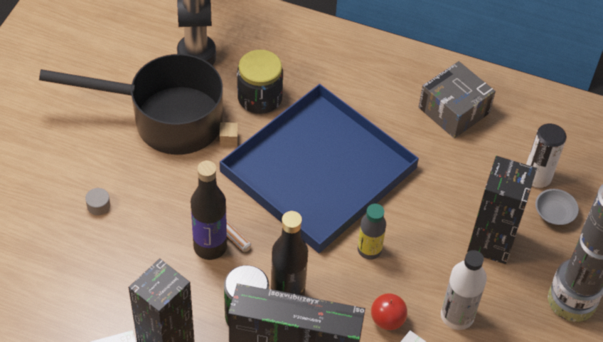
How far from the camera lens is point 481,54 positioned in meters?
3.478

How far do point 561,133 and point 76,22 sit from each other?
99.3 centimetres

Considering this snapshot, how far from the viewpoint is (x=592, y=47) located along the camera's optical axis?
3.300 m

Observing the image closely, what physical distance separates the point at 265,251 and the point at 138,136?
0.350 meters

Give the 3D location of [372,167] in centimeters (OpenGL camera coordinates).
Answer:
(13.3, 0.6, -218.5)

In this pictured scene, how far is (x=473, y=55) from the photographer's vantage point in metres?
3.492

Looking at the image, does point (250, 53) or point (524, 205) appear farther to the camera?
point (250, 53)

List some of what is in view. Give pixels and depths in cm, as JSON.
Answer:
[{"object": "jar", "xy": [259, 81], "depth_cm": 217.7}, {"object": "bottle", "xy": [372, 232], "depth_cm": 200.1}]

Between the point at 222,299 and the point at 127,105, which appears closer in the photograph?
the point at 222,299

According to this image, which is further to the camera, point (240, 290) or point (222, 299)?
point (222, 299)

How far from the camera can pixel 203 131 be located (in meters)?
2.158

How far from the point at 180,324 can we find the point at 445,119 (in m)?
0.678

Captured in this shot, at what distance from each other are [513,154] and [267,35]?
1.814 ft

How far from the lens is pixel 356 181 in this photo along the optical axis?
85.26 inches

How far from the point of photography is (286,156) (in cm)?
219.3

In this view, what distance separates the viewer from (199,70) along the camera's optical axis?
2231mm

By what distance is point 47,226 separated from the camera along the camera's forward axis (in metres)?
2.085

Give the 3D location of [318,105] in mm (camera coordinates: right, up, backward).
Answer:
(32, 126, -2269)
